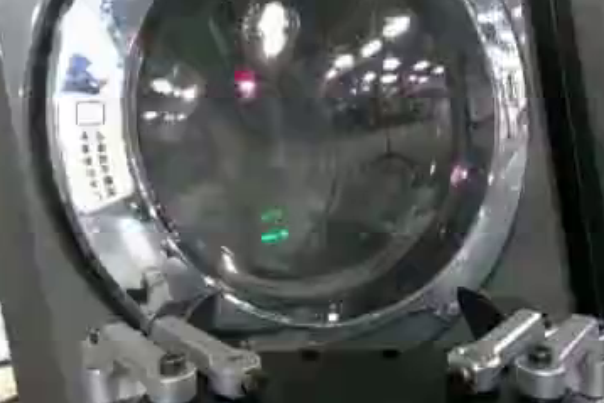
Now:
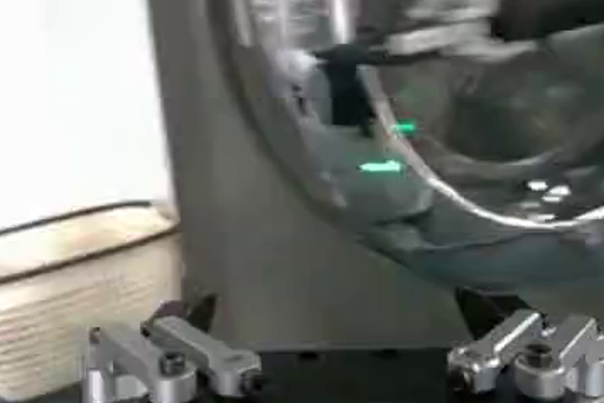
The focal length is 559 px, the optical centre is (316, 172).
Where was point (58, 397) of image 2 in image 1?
out of view
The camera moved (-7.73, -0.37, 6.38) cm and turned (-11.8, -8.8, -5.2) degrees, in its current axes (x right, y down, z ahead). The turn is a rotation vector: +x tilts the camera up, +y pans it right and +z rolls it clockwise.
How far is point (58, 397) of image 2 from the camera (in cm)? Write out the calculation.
Same point in image 1: out of view, so can't triangulate
Depth by eye ≈ 76.5 cm
